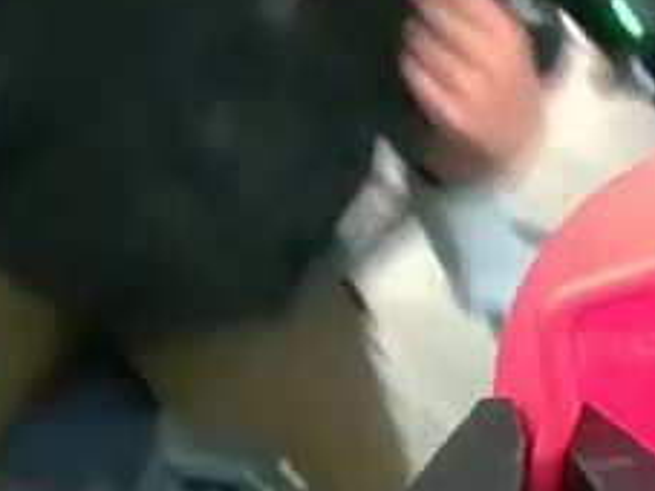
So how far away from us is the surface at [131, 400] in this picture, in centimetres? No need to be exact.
88 cm

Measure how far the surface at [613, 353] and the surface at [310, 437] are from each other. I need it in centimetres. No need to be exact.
74 cm

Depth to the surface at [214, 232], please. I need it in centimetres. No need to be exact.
77 cm

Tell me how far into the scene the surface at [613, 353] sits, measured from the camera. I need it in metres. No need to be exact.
0.14 m

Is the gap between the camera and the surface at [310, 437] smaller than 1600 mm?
yep

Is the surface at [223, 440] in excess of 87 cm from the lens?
nope

